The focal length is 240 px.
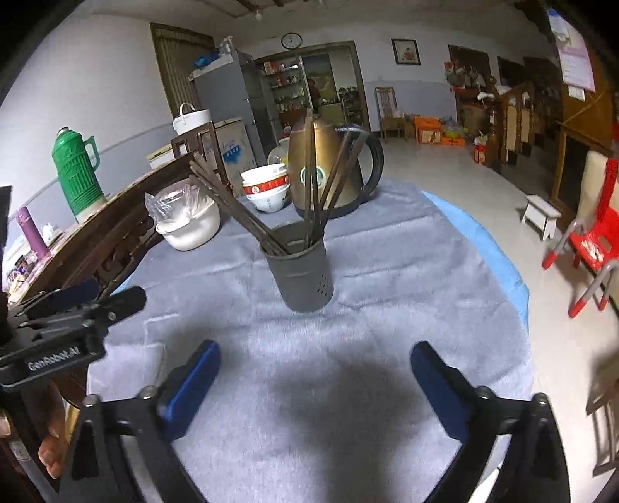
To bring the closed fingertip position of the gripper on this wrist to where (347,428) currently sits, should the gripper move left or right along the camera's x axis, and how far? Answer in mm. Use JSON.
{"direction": "right", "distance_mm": 32}

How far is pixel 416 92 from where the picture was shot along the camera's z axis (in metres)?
3.084

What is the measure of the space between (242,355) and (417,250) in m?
0.311

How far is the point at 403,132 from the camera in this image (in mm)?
3465

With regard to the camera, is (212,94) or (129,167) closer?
(129,167)

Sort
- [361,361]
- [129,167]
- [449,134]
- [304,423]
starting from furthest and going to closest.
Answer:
[449,134] → [129,167] → [361,361] → [304,423]

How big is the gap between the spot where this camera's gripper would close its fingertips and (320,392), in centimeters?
13.6

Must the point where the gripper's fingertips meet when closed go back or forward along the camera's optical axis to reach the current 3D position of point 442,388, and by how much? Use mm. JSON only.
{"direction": "back", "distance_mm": 53}

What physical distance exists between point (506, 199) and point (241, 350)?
2.341 metres

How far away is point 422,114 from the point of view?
3.336m

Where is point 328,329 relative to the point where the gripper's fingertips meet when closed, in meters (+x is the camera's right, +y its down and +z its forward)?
(0.018, 0.034, 0.159)

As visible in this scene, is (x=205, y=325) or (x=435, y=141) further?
(x=435, y=141)

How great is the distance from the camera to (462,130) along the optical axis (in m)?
3.016

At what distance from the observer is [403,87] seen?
306.9 cm

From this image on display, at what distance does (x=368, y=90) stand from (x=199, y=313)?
4548 millimetres

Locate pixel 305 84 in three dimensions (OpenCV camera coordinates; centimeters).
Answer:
(-15.5, -344.8, 336.2)

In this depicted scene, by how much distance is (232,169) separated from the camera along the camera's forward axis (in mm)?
1915

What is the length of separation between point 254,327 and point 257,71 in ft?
11.624

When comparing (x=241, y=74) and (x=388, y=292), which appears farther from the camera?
(x=241, y=74)

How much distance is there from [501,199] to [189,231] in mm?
2295

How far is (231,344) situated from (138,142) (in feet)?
6.903

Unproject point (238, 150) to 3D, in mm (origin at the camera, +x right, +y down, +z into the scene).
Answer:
(-730, -1189, 2018)

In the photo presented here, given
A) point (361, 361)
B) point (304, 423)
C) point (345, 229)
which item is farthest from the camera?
point (345, 229)

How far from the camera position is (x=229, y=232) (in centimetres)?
54.7

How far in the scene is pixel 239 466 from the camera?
0.175m

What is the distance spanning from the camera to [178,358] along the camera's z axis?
29.3 centimetres

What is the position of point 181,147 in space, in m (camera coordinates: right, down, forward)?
(-0.963, -0.918, 1.365)
